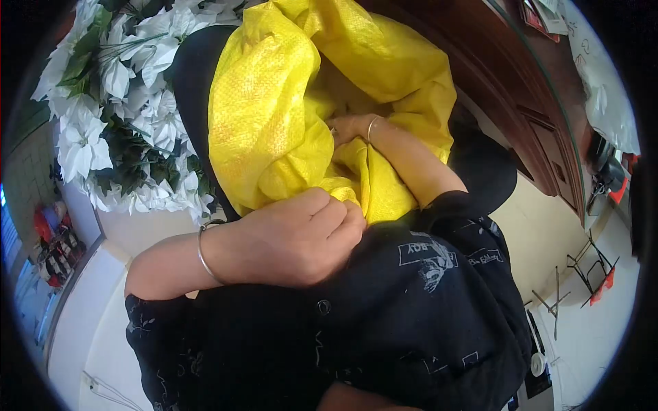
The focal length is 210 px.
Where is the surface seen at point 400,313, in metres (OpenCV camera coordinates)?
(0.055, 0.077, 0.134)

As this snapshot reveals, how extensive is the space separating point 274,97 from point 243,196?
0.249 feet

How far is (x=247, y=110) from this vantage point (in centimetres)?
12.5

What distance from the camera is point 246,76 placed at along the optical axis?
0.113m

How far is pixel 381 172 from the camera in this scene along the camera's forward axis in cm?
29.3

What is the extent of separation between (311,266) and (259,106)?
4.53 inches

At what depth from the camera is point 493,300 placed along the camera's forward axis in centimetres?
12.8

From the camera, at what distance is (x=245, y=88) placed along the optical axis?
0.116 m

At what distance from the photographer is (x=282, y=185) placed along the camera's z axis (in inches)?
6.13

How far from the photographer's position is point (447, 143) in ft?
1.107

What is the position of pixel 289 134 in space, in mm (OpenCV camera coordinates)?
(-24, -49, 132)

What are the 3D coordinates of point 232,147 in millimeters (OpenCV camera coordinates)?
(-65, -43, 133)

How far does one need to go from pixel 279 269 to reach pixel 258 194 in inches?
2.25

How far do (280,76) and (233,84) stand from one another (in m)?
0.035

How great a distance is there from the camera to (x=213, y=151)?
13.0 cm

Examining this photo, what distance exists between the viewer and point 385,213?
241 mm
